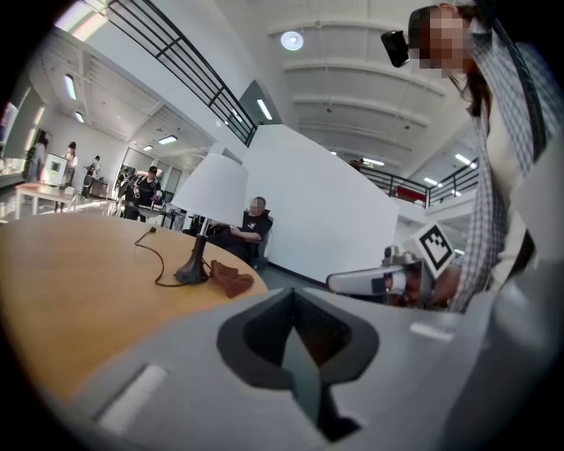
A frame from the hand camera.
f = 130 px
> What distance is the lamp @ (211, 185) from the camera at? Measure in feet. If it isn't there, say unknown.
0.9
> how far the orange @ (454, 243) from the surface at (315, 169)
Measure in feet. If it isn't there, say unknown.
unknown
